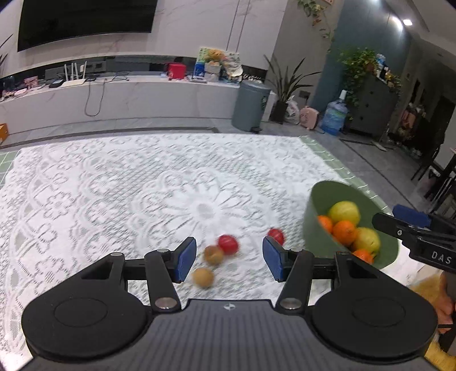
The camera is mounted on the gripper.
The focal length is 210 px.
Q: The red fruit seen at (x=228, y=244) to the brown fruit seen at (x=203, y=277), how far? No need to be exact. Use a full sentence.
A: In the real scene, the red fruit seen at (x=228, y=244) and the brown fruit seen at (x=203, y=277) are separated by 6 cm, point to point.
Q: I'm about to grab the brown fruit seen at (x=203, y=277). How wide is it? No need to be exact. Use a full sentence.
A: From the image, the width of the brown fruit seen at (x=203, y=277) is estimated at 3 cm.
Q: How far is the red fruit seen at (x=228, y=244) from me, looking through this camera? No need to be exact. Use a full sentence.
A: The camera sees the red fruit seen at (x=228, y=244) at a depth of 29 cm.
